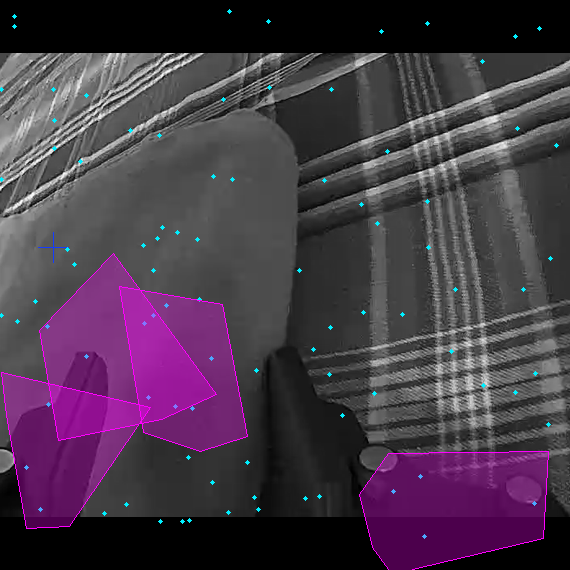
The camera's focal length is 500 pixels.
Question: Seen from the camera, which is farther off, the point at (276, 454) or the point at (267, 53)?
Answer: point at (267, 53)

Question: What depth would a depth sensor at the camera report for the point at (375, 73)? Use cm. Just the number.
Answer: 17

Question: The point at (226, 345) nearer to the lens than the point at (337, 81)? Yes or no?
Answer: yes

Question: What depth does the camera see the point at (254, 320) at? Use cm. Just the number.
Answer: 13

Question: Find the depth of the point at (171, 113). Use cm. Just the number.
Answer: 24

